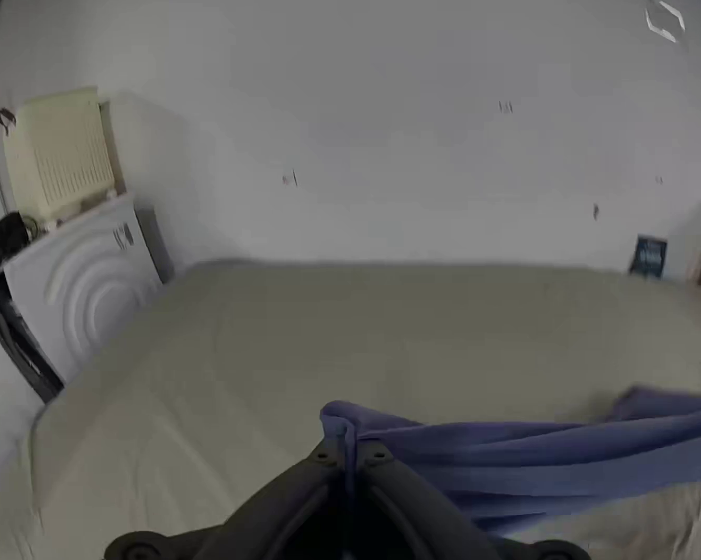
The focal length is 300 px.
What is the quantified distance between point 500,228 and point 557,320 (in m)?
0.366

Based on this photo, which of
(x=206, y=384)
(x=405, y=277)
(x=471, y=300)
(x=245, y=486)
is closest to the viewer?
(x=245, y=486)

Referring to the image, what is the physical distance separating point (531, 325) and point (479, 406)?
264mm

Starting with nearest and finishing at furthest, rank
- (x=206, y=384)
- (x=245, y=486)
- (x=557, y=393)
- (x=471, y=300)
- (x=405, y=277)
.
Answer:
1. (x=245, y=486)
2. (x=557, y=393)
3. (x=206, y=384)
4. (x=471, y=300)
5. (x=405, y=277)

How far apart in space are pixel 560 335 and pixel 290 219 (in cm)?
82.5

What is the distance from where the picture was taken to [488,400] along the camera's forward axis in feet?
1.292

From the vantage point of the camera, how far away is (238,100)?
0.783m

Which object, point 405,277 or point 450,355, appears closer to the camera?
point 450,355

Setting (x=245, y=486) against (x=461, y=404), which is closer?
(x=245, y=486)

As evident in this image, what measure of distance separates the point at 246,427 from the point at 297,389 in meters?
0.104

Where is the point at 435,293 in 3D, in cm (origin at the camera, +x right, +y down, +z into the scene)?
(20.5, 3.1, 70.0)

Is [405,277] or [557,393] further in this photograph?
[405,277]

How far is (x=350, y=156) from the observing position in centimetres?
82.1

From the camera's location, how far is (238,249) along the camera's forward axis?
1.041 metres

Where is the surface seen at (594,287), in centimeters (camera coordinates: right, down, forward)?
(68.8, 0.0, 65.4)

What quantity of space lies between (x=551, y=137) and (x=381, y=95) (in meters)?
0.490

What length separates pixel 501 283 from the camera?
0.712 metres

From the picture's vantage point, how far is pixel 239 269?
37.37 inches

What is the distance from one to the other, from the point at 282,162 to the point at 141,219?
716 millimetres

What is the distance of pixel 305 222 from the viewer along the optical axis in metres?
0.946

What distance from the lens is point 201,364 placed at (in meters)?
0.529

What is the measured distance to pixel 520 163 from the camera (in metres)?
0.722

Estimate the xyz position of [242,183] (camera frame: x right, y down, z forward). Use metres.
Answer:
(-0.356, -0.327, 0.918)
